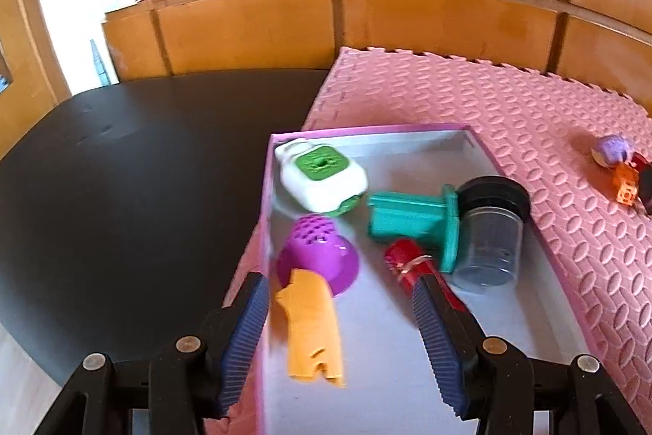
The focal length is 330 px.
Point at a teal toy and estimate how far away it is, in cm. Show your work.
Location: (428, 220)
Edge pixels: (368, 230), (458, 228)
Apparent span = √((458 − 368)² + (230 − 228)²) = 90 px
Real span ≈ 6.1 cm
Distance from the camera = focal length × real span / apparent span = 330 × 6.1 / 90 = 22.4 cm
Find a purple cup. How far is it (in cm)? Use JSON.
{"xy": [316, 247], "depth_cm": 19.3}
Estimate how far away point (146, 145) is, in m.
0.41
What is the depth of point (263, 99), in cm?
46.5
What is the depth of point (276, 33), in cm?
54.5
